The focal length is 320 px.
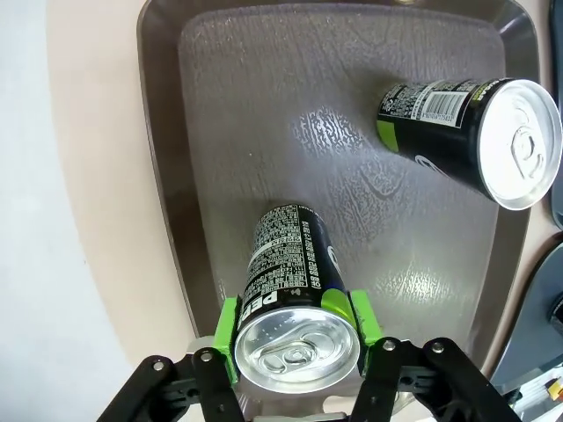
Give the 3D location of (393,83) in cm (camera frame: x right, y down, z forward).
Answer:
(7.7, -9.1, 19.7)

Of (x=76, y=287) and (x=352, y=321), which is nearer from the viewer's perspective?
(x=352, y=321)

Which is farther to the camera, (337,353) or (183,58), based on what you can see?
(183,58)

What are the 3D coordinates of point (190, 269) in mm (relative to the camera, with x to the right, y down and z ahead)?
(-66, 39, 222)

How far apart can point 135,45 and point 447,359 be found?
0.245m

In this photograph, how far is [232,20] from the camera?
178 mm

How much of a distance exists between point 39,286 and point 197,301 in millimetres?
177

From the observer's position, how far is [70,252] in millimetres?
233

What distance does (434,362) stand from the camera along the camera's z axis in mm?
94

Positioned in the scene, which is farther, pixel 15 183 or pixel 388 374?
pixel 15 183

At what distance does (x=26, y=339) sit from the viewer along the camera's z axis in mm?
274

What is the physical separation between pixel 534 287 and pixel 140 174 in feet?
1.361

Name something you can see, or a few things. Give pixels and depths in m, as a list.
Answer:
- Pepsi can (290, 272): 0.138 m

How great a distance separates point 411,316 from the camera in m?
0.273

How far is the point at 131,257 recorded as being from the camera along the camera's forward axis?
0.779 feet

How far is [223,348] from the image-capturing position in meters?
0.113

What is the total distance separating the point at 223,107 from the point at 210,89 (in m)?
0.015

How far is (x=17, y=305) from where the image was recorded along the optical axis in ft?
0.836
